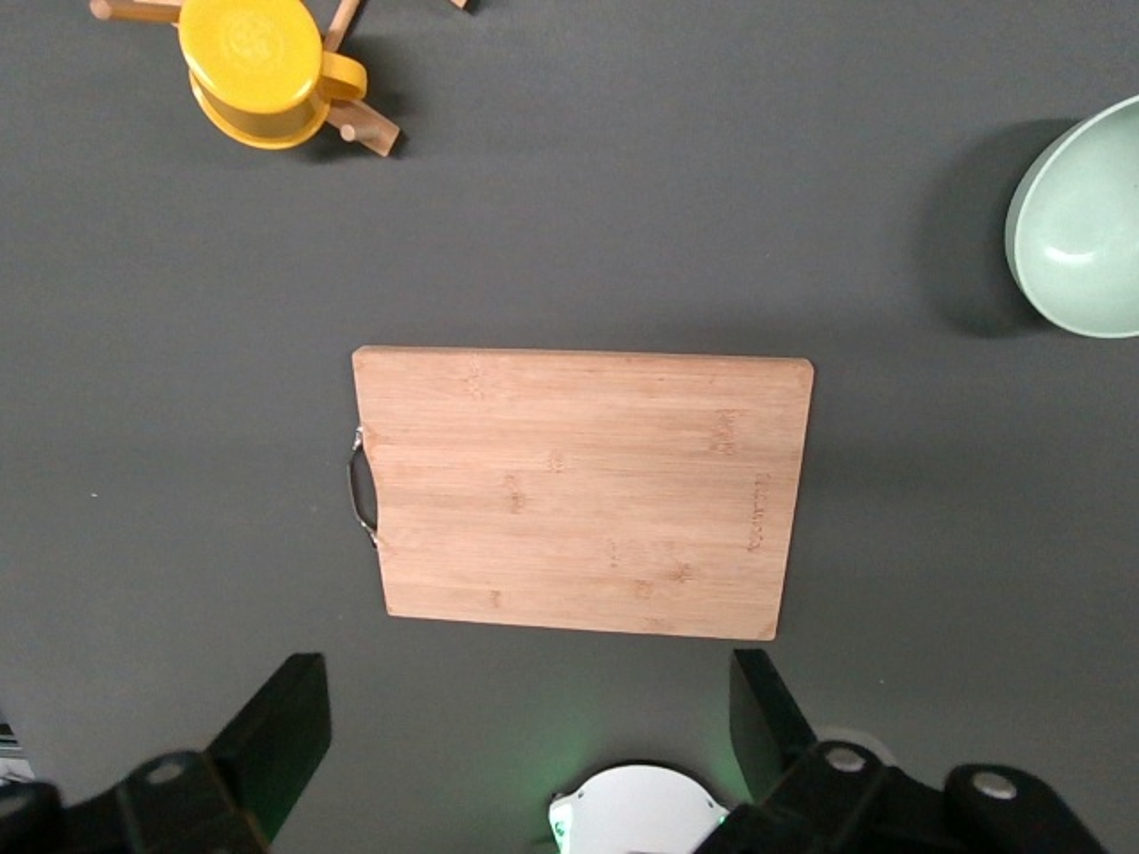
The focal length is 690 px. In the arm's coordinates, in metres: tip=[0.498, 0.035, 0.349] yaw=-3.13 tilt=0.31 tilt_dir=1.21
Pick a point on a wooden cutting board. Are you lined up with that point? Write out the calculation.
Wooden cutting board: at (563, 490)
Spot straight below the gripper: (615, 338)
Offset right in the image ≈ -0.039 m
Offset up in the image ≈ -0.116 m
Image right, in the arm's axes = (cos(yaw), sin(yaw)) = (cos(-3.13), sin(-3.13)) = (-1.000, -0.012)
Image up, in the arm's axes = (-sin(yaw), cos(yaw)) = (0.012, -1.000)
Move = offset right · image right + offset up · image up = -0.039 · (-1.000, -0.012) + (-0.116) · (0.012, -1.000) = (0.038, 0.116) m
Goal = tip + move = (0.498, 0.035) + (0.038, 0.116) = (0.536, 0.151) m
Distance to move = √(0.038² + 0.116²) = 0.122 m
Lined up (within 0.02 m)? 0.122 ≥ 0.02, so no
